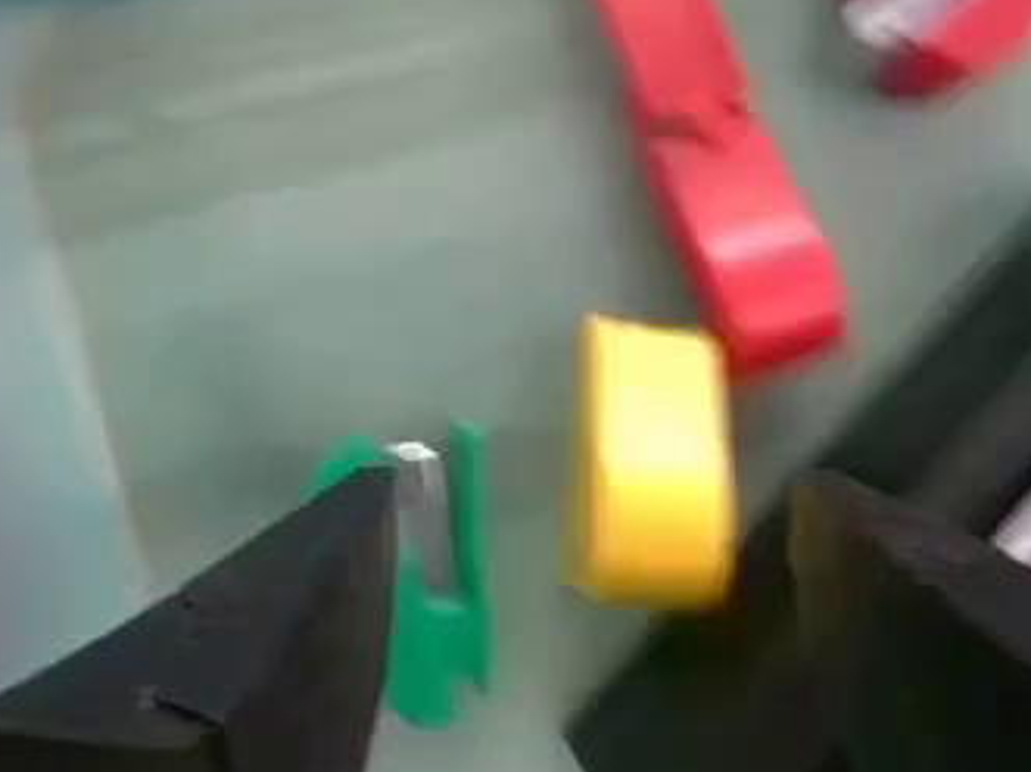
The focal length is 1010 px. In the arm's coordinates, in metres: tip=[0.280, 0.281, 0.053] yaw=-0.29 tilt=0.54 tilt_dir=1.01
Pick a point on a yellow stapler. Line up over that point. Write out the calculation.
Yellow stapler: at (649, 459)
Spot straight below the gripper: (526, 533)
Gap right in the picture ≈ 0.011 m
Gap up in the picture ≈ 0.009 m
Picture right, in the arm's axes = (cos(yaw), sin(yaw)) = (cos(-0.29), sin(-0.29)) = (0.958, -0.286)
Picture up, in the arm's axes = (-sin(yaw), cos(yaw)) = (0.286, 0.958)
Move = gap right * picture right + gap up * picture up = 0.011 * (0.958, -0.286) + 0.009 * (0.286, 0.958) = (0.013, 0.005) m
Target = tip + move = (0.280, 0.281) + (0.013, 0.005) = (0.293, 0.286) m
Distance to move = sqrt(0.013^2 + 0.005^2) = 0.014 m
Lined up before moving (within 0.02 m)? 0.014 < 0.02, so yes
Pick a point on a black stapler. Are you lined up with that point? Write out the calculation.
Black stapler: at (998, 459)
Spot straight below the gripper: (526, 533)
Gap right in the picture ≈ 0.056 m
Gap up in the picture ≈ 0.009 m
Picture right, in the arm's axes = (cos(yaw), sin(yaw)) = (cos(-0.29), sin(-0.29)) = (0.958, -0.286)
Picture up, in the arm's axes = (-sin(yaw), cos(yaw)) = (0.286, 0.958)
Move = gap right * picture right + gap up * picture up = 0.056 * (0.958, -0.286) + 0.009 * (0.286, 0.958) = (0.056, -0.007) m
Target = tip + move = (0.280, 0.281) + (0.056, -0.007) = (0.336, 0.274) m
Distance to move = sqrt(0.056^2 + (-0.007)^2) = 0.056 m
Lined up (within 0.02 m)? 0.056 >= 0.02, so no
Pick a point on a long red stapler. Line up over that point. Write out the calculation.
Long red stapler: at (702, 138)
Spot straight below the gripper: (526, 533)
Gap right in the picture ≈ 0.024 m
Gap up in the picture ≈ 0.057 m
Picture right, in the arm's axes = (cos(yaw), sin(yaw)) = (cos(-0.29), sin(-0.29)) = (0.958, -0.286)
Picture up, in the arm's axes = (-sin(yaw), cos(yaw)) = (0.286, 0.958)
Move = gap right * picture right + gap up * picture up = 0.024 * (0.958, -0.286) + 0.057 * (0.286, 0.958) = (0.039, 0.048) m
Target = tip + move = (0.280, 0.281) + (0.039, 0.048) = (0.319, 0.329) m
Distance to move = sqrt(0.039^2 + 0.048^2) = 0.062 m
Lined up before moving (within 0.02 m)? 0.062 >= 0.02, so no
